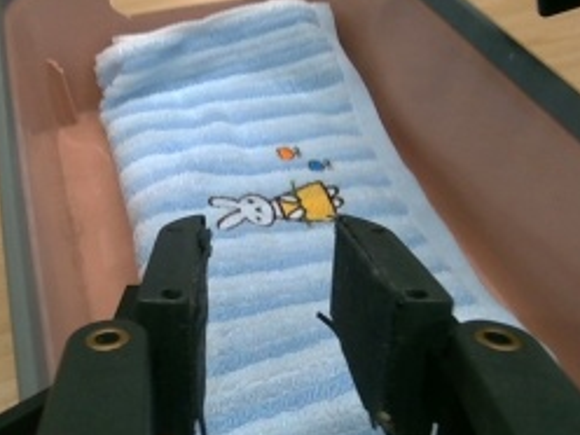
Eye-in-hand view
Prompt: At what distance from the camera does point x=115, y=31 appear?
Response: 26.1 centimeters or so.

Prompt: From where this photo was taken, how far away is point x=557, y=356?
Response: About 21.8 centimeters from the camera.

Prompt: Which is further off, point x=377, y=111 or point x=106, y=335?
Response: Point x=377, y=111 is further.

Prompt: Depth to point x=209, y=223, please.
Response: I'd say 22.4 centimeters.

Prompt: What distance separates point x=78, y=277 from the camera?
Response: 21.2 centimeters.

Prompt: Need depth of point x=305, y=195 from the camera.
Response: The depth is 24.4 centimeters.

